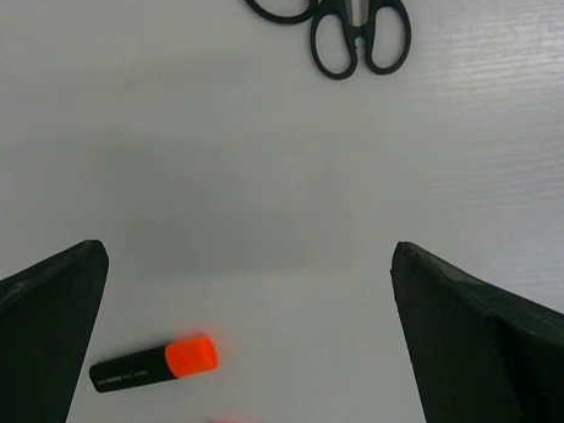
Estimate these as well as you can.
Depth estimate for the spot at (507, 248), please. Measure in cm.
The spot at (507, 248) sits about 30.7 centimetres away.
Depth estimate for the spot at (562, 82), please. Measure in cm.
The spot at (562, 82) sits about 27.8 centimetres away.
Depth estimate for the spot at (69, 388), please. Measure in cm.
The spot at (69, 388) sits about 12.2 centimetres away.
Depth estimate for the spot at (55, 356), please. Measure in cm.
The spot at (55, 356) sits about 11.4 centimetres away.
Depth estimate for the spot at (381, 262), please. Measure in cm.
The spot at (381, 262) sits about 32.2 centimetres away.
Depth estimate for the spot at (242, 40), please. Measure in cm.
The spot at (242, 40) sits about 29.8 centimetres away.
